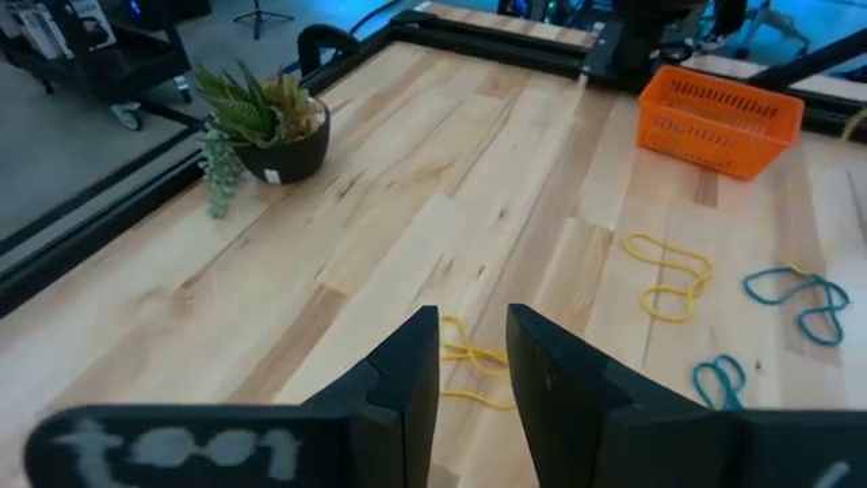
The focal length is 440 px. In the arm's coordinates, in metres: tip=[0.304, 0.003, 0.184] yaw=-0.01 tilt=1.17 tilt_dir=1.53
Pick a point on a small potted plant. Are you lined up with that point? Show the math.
Small potted plant: at (268, 121)
Going straight down, the gripper lands: below the picture
Error right in the picture ≈ -0.155 m
Error up in the picture ≈ 0.293 m
Picture right, in the arm's axes = (cos(yaw), sin(yaw)) = (cos(-0.01), sin(-0.01)) = (1.000, -0.010)
Picture up, in the arm's axes = (-sin(yaw), cos(yaw)) = (0.010, 1.000)
Move = error right × picture right + error up × picture up = -0.155 × (1.000, -0.010) + 0.293 × (0.010, 1.000) = (-0.152, 0.295) m
Target = tip + move = (0.304, 0.003) + (-0.152, 0.295) = (0.152, 0.298) m
Distance to move = √((-0.152)² + 0.295²) = 0.332 m
Lined up (within 0.02 m)? 0.332 ≥ 0.02, so no
